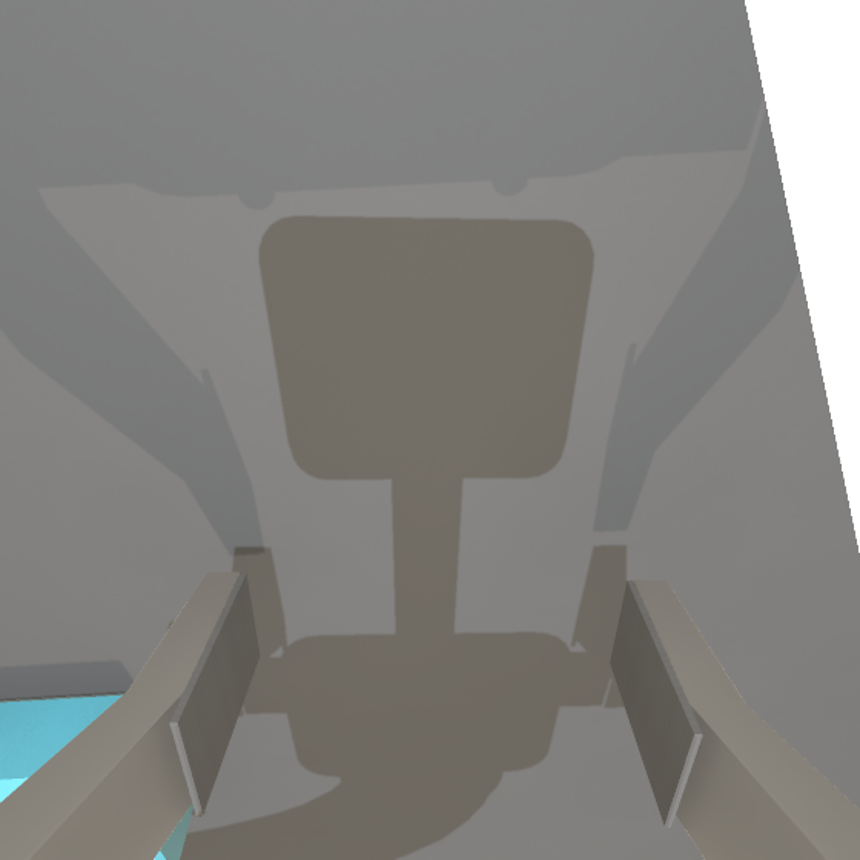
jaw alignment to pixel (430, 679)	0.1 centimeters left, then 4.7 centimeters down
pixel (799, 456) distance (gripper tips)	8.2 centimeters
fingertip-to-pixel (185, 446) distance	5.9 centimeters
forward gap from the fingertips along the approach axis to pixel (430, 679)	2.5 centimeters
